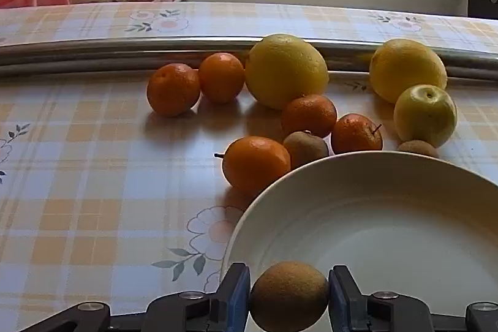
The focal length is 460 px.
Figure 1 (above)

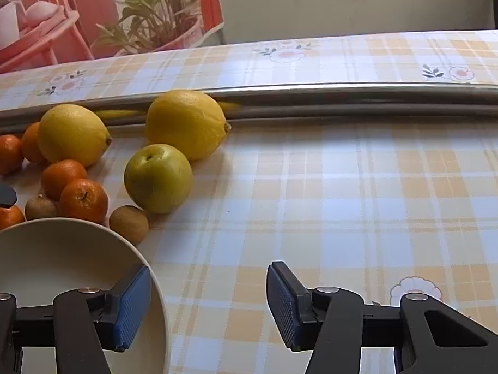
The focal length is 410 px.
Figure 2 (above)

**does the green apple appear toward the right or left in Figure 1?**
right

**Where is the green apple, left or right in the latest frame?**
left

